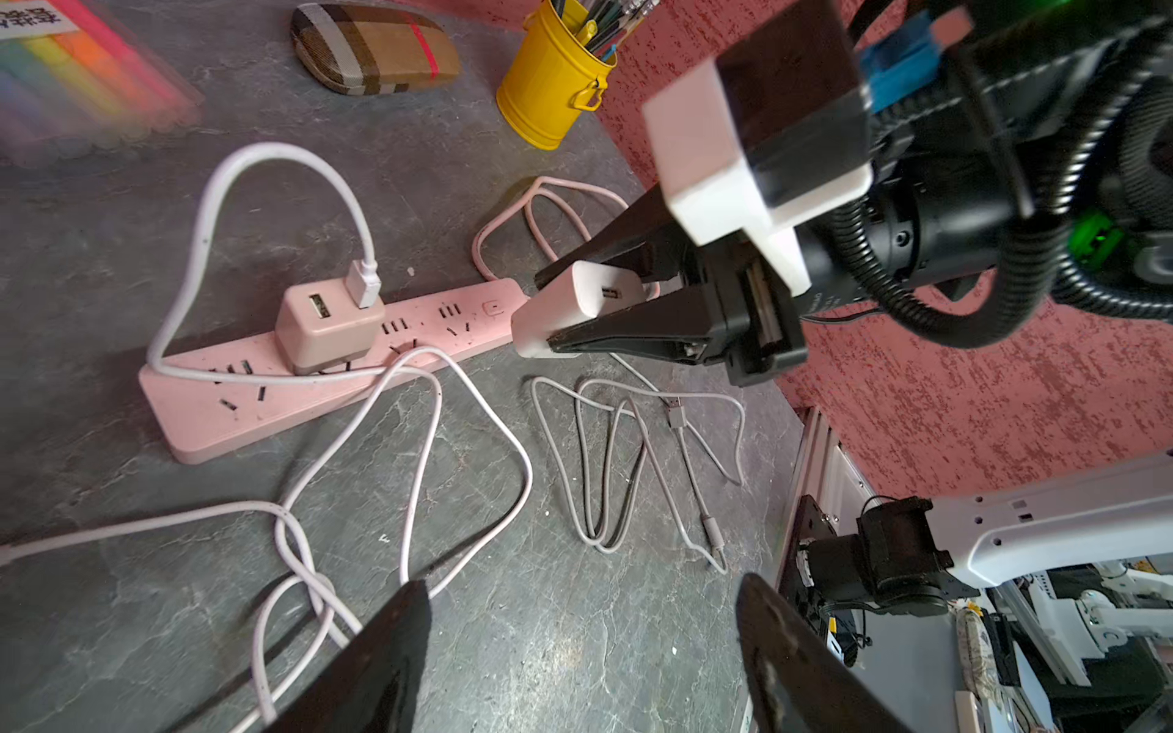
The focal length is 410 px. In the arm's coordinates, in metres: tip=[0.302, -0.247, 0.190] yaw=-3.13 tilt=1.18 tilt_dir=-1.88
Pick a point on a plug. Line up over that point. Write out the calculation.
Plug: at (327, 329)
Going straight down, the gripper lands at: (374, 637)
Error right in the image: about -0.069 m
Error up in the image: about 0.110 m
Image right, in the arm's axes = (cos(yaw), sin(yaw)) = (cos(-3.13), sin(-3.13)) = (-1.000, -0.012)
Image up, in the arm's axes = (-sin(yaw), cos(yaw)) = (0.012, -1.000)
Move = error right * image right + error up * image up = -0.069 * (-1.000, -0.012) + 0.110 * (0.012, -1.000) = (0.070, -0.109) m
Target = tip + move = (0.302, -0.247) + (0.070, -0.109) = (0.372, -0.356) m
Length of the move = sqrt(0.070^2 + (-0.109)^2) = 0.130 m
Already lined up (within 0.02 m)? 0.130 >= 0.02, so no
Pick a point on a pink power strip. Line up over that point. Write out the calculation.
Pink power strip: at (214, 418)
Going straight down, the gripper lands at: (374, 637)
Error right in the image: about -0.098 m
Error up in the image: about 0.076 m
Image right, in the arm's axes = (cos(yaw), sin(yaw)) = (cos(-3.13), sin(-3.13)) = (-1.000, -0.012)
Image up, in the arm's axes = (-sin(yaw), cos(yaw)) = (0.012, -1.000)
Move = error right * image right + error up * image up = -0.098 * (-1.000, -0.012) + 0.076 * (0.012, -1.000) = (0.099, -0.075) m
Target = tip + move = (0.302, -0.247) + (0.099, -0.075) = (0.401, -0.322) m
Length of the move = sqrt(0.099^2 + (-0.075)^2) = 0.124 m
Already lined up (within 0.02 m)? 0.124 >= 0.02, so no
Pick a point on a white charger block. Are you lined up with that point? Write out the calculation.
White charger block: at (592, 288)
Going straight down, the gripper lands at: (374, 637)
Error right in the image: about 0.023 m
Error up in the image: about 0.122 m
Image right, in the arm's axes = (cos(yaw), sin(yaw)) = (cos(-3.13), sin(-3.13)) = (-1.000, -0.012)
Image up, in the arm's axes = (-sin(yaw), cos(yaw)) = (0.012, -1.000)
Move = error right * image right + error up * image up = 0.023 * (-1.000, -0.012) + 0.122 * (0.012, -1.000) = (-0.022, -0.122) m
Target = tip + move = (0.302, -0.247) + (-0.022, -0.122) = (0.280, -0.369) m
Length of the move = sqrt((-0.022)^2 + (-0.122)^2) = 0.124 m
Lined up (within 0.02 m)? 0.124 >= 0.02, so no
